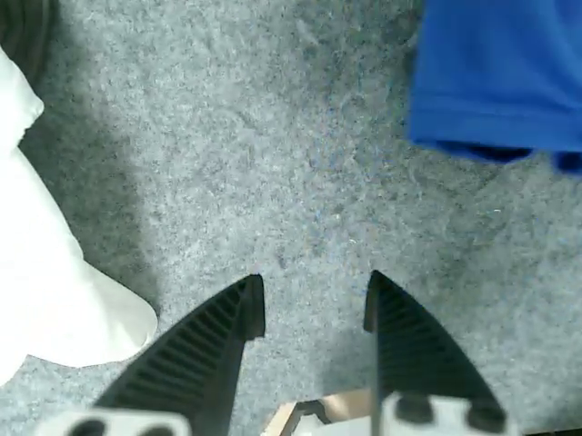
### Between the surface at (185,83) and the surface at (466,290), which is nearer the lens? Format: JSON
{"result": "surface at (185,83)"}

### From this vantage point, how far off is the grey felt table cover at (301,163) (centimeters)? Format: JSON
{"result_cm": 20.5}

### Report the depth value at the surface at (66,149). Report lengths in centimeters. Format: JSON
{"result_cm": 20.1}

### What's the depth to the surface at (542,124) (centimeters)? Format: JSON
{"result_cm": 18.2}

